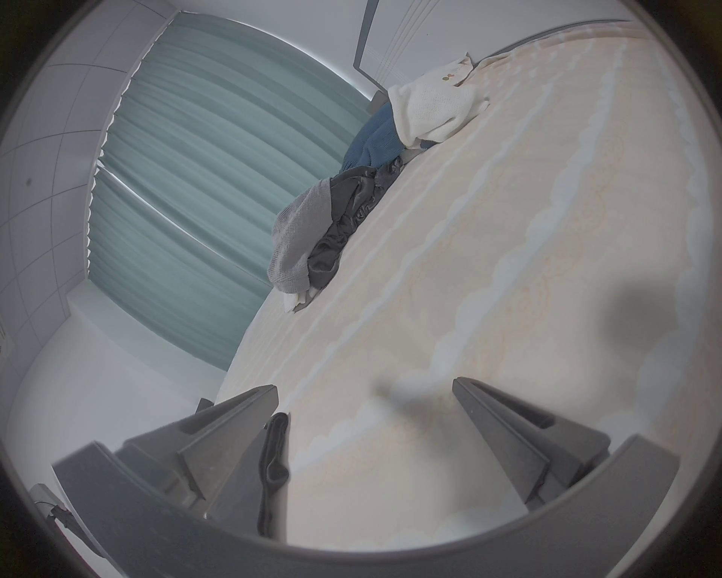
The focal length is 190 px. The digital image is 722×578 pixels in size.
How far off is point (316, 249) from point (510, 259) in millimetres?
276

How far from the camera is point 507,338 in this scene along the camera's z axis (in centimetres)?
6.7

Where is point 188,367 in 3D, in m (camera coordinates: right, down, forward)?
(-2.160, 0.979, 1.851)

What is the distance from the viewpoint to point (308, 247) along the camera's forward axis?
310 mm

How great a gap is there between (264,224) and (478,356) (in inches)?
65.45

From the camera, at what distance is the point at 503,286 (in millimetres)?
80

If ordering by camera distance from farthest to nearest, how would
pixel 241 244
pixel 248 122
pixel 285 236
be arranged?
pixel 241 244, pixel 248 122, pixel 285 236

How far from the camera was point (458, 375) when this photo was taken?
0.08m

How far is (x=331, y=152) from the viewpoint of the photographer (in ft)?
4.06

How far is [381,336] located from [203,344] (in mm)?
2703

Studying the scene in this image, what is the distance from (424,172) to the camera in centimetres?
23.4

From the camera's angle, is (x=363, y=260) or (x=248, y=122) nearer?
(x=363, y=260)

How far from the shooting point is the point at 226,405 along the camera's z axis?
2.38 inches

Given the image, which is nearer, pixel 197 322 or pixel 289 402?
pixel 289 402

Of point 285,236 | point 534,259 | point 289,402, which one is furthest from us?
point 285,236

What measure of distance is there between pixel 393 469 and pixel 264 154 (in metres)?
1.67

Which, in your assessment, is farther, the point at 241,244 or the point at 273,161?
the point at 241,244

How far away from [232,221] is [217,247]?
28.7 centimetres

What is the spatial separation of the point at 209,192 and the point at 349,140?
3.798 feet

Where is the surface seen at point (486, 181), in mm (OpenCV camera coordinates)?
(98, -84, 124)

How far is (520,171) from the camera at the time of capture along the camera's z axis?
9.8 cm

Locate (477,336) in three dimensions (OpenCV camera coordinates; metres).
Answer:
(0.053, 0.021, 0.079)

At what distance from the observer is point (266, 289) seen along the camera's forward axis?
5.602 feet
